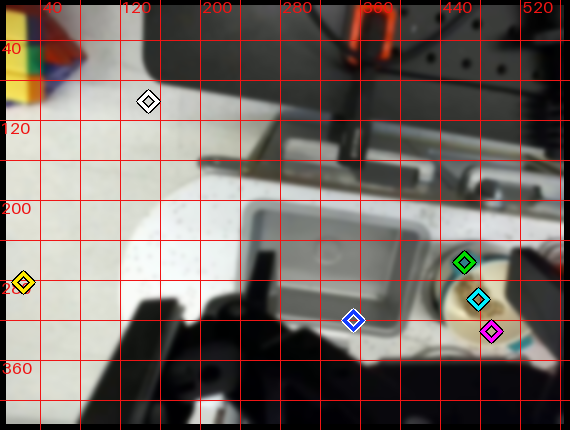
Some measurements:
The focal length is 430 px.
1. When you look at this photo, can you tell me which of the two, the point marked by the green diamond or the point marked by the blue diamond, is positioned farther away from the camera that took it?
point marked by the blue diamond
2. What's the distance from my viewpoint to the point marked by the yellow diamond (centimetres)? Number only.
144.3
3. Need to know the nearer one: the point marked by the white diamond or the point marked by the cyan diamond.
point marked by the cyan diamond
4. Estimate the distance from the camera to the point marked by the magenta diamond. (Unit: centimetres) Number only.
56.0
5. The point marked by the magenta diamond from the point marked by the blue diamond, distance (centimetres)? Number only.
19.5
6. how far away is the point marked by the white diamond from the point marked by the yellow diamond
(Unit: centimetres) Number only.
74.3
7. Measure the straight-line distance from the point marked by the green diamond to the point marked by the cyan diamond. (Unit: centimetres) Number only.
6.2
